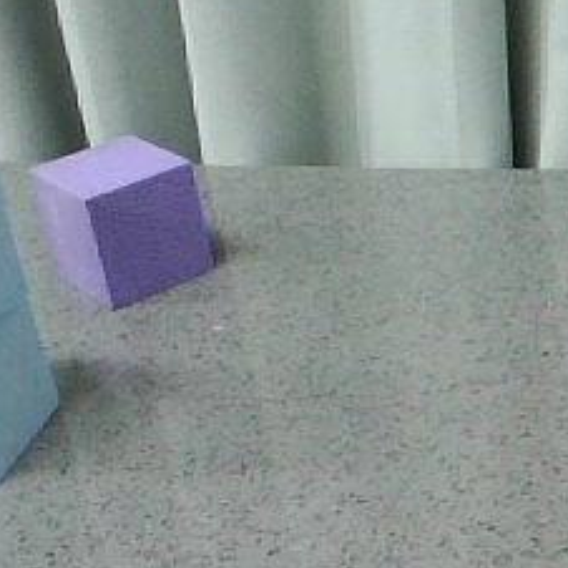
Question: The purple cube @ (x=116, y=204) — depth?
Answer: 596 mm

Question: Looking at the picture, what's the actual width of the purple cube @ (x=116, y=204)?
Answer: 78 mm

